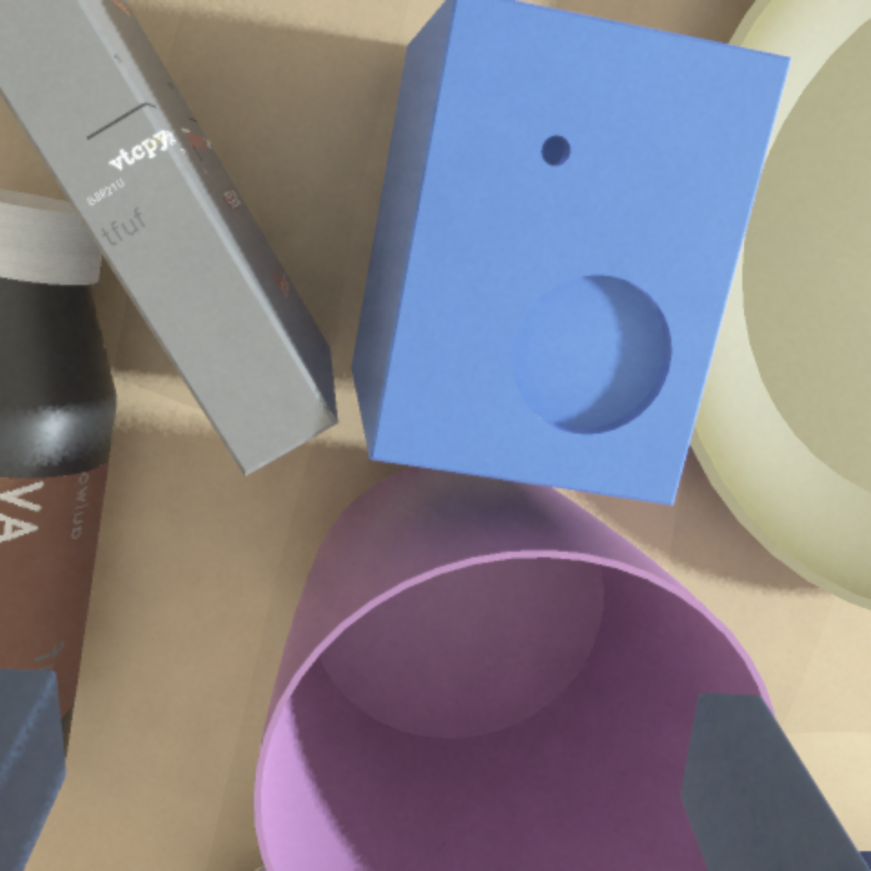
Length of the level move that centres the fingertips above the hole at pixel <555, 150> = 7.4 centimetres
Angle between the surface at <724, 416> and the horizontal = 30°
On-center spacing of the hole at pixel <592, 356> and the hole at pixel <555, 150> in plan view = 3.1 centimetres
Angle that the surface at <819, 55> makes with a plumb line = 68°
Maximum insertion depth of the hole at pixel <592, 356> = 0.4 centimetres
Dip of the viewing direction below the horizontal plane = 73°
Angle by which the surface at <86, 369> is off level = 66°
